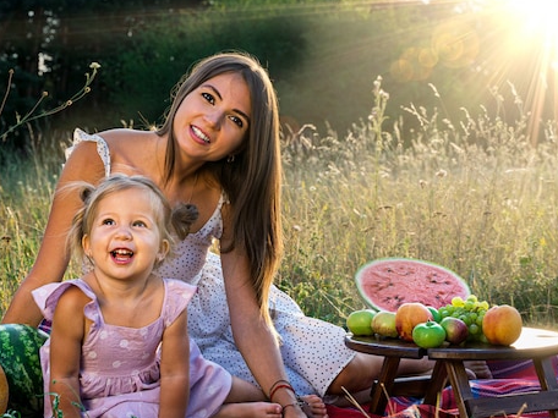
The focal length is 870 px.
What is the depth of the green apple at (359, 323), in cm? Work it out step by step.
Opposite edges: (345, 322), (372, 322)
Actual size: about 10.8 cm
Size in pixels = 372 - 345 = 27 px
Depth = focal length * actual size / size in pixels = 870 * 10.8 / 27 = 348.0 cm
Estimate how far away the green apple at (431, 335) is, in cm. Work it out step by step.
Opposite edges: (412, 335), (445, 335)
Actual size: about 12.4 cm
Size in pixels = 445 - 412 = 33 px
Depth = focal length * actual size / size in pixels = 870 * 12.4 / 33 = 326.9 cm
